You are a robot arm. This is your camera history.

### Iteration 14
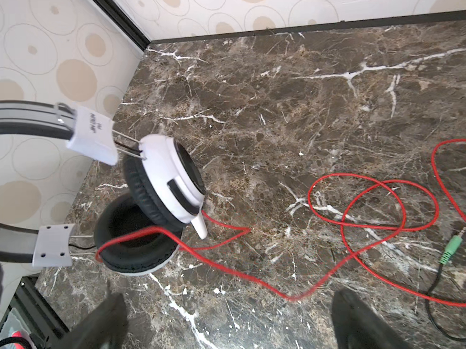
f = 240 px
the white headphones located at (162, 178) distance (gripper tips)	14.8 cm

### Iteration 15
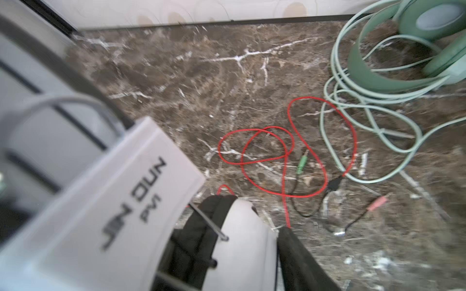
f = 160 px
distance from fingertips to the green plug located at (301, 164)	24.8 cm

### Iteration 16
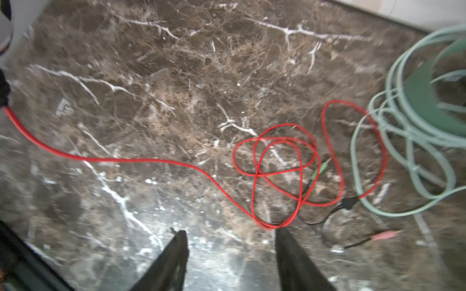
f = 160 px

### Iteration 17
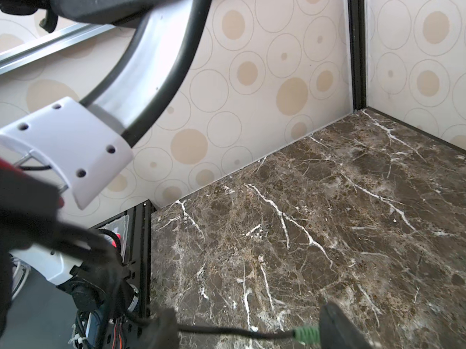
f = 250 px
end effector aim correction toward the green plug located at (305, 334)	right: 8.4 cm; down: 27.2 cm

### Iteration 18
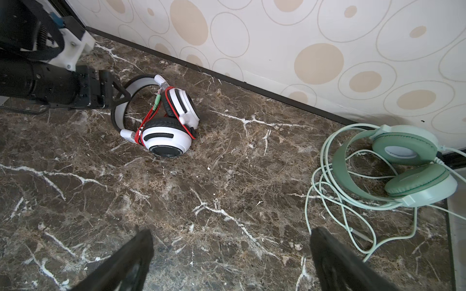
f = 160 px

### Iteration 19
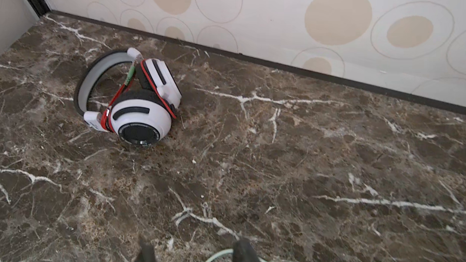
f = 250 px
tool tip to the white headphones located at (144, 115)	30.0 cm
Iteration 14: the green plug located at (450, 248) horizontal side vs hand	right
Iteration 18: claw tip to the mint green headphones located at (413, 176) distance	42.3 cm
